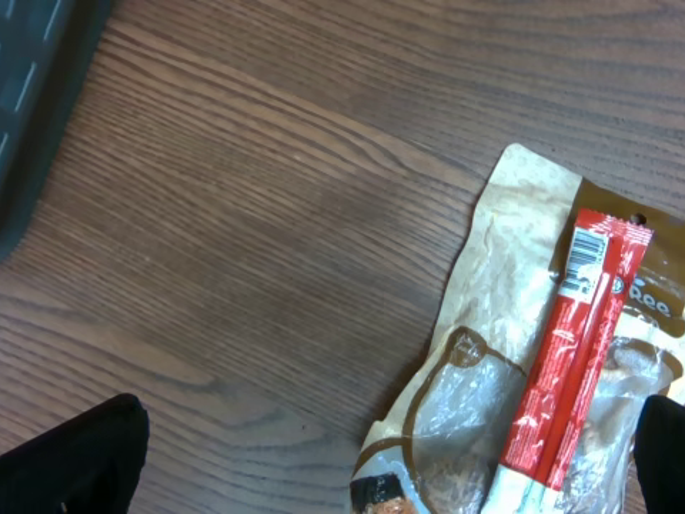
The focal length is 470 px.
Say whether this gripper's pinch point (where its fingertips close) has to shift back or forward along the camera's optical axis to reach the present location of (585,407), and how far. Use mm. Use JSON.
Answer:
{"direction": "forward", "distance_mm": 102}

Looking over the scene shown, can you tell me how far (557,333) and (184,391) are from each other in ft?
0.663

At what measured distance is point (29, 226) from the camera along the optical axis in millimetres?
286

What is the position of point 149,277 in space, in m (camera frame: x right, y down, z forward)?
(-0.109, 0.012, 0.274)

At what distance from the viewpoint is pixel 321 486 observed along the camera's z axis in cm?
25.6

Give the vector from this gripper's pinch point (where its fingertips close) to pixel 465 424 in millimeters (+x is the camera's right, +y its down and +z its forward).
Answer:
(54, 50, 133)

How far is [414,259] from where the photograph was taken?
0.250m

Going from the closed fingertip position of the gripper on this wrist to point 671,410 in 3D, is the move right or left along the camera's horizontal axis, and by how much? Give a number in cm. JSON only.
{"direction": "right", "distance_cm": 5.1}

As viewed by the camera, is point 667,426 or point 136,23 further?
point 136,23

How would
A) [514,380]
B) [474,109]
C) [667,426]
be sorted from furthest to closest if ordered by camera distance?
[474,109]
[514,380]
[667,426]

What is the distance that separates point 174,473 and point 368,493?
0.380 feet

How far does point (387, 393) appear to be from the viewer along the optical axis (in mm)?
251

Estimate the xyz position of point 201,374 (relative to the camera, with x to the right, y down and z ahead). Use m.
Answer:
(-0.078, 0.066, 0.268)

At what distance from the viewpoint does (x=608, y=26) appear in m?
0.237

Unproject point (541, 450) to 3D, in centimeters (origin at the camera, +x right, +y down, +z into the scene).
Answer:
(9.0, 8.7, 20.0)

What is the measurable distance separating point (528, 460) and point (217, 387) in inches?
6.61

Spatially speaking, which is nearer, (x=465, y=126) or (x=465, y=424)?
(x=465, y=424)

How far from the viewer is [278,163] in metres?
0.263

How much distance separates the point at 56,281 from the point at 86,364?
0.051 m

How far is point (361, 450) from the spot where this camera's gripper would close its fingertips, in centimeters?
15.7

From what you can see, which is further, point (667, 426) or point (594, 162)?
point (594, 162)

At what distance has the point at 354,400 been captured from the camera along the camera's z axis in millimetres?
254

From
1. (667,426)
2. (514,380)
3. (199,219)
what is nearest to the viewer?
(667,426)

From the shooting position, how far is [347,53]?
25.9 cm

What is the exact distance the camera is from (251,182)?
26.5 centimetres

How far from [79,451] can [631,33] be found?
29.5 cm

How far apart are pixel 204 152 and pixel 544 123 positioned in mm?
189
